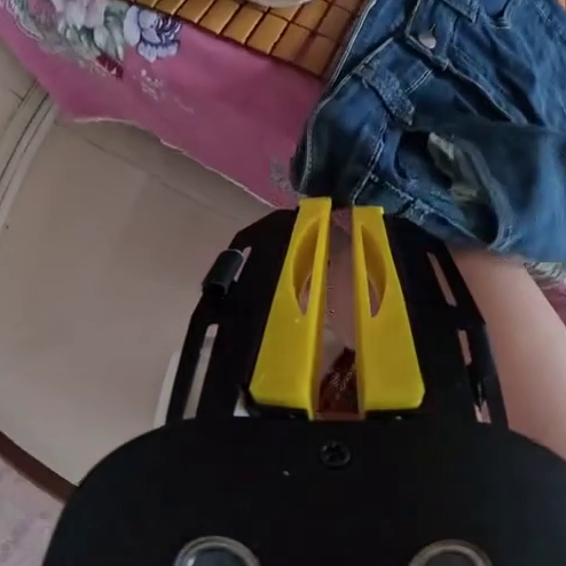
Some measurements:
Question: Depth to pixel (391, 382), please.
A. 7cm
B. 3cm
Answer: A.

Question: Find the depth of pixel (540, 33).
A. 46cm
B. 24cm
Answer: B.

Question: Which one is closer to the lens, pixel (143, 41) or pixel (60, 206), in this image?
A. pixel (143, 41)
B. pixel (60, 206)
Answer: A.

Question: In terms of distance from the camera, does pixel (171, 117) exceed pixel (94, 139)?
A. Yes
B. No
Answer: B.

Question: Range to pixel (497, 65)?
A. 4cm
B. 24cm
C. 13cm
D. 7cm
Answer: B.

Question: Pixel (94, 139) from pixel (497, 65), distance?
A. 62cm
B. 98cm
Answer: B.

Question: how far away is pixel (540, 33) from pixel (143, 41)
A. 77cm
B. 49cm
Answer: B.

